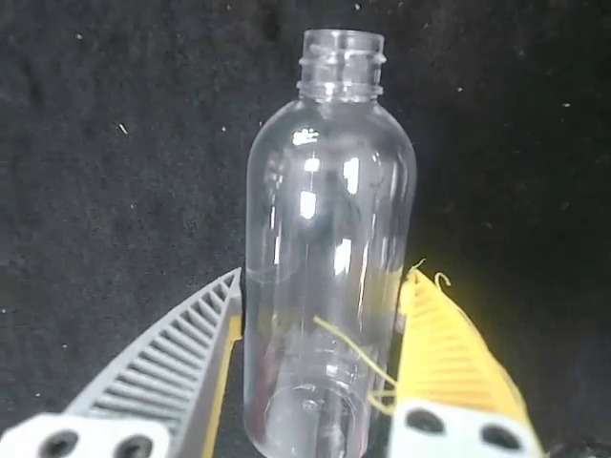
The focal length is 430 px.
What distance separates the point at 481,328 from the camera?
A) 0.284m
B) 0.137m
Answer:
B
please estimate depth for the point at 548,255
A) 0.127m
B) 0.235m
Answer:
A
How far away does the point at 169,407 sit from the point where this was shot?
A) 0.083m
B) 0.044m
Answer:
A
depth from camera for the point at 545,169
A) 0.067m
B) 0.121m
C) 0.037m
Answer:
B
